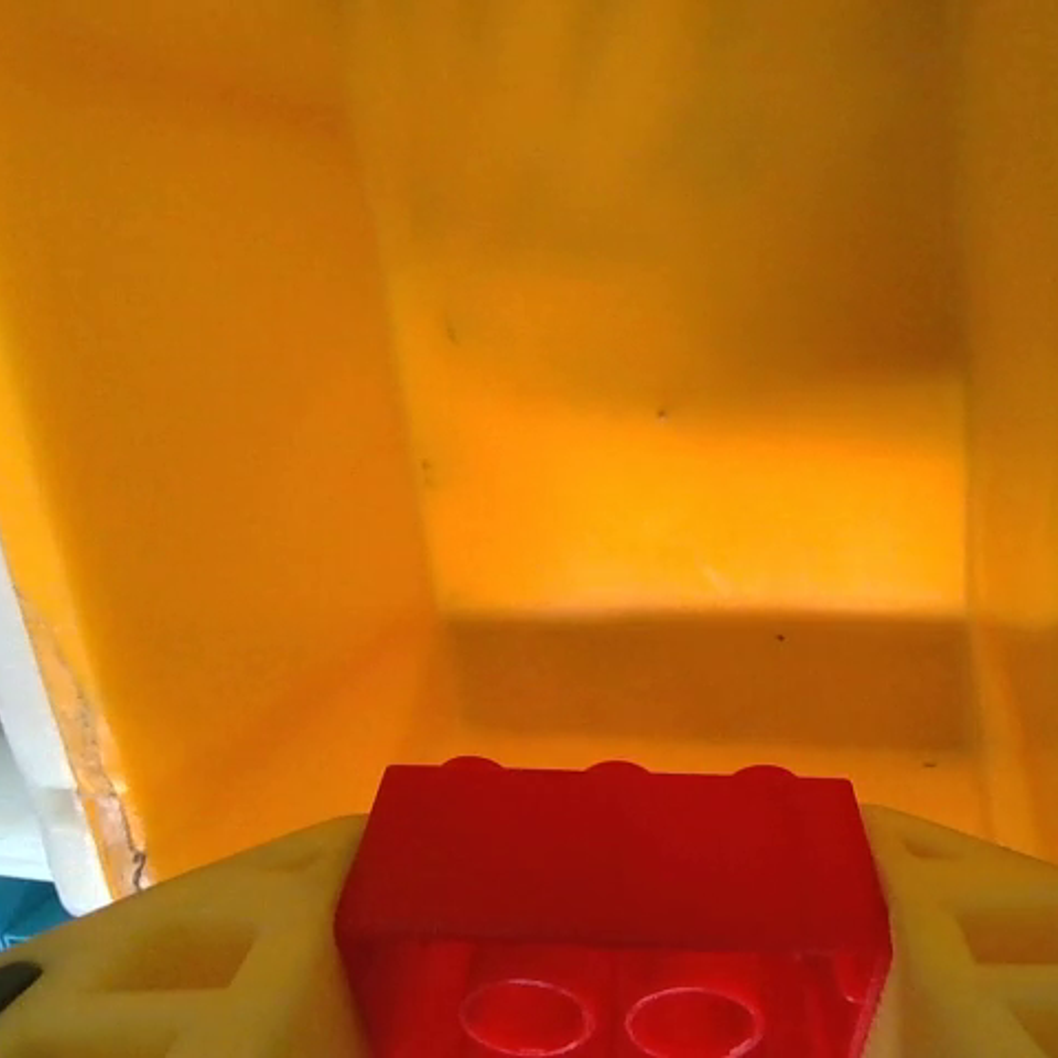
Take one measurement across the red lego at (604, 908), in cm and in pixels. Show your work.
True size ≈ 4.8 cm
Edge pixels: (338, 908), (884, 908)
Apparent size = 884 - 338 = 546 px
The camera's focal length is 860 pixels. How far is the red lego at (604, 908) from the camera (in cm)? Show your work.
Distance from the camera = focal length · true size / apparent size = 860 · 4.8 / 546 = 7.6 cm
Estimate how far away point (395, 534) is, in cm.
16.2
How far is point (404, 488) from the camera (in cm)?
16.4
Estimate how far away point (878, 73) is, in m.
0.124
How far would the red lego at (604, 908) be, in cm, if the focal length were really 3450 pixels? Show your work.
Distance from the camera = focal length · true size / apparent size = 3450 · 4.8 / 546 = 30.3 cm
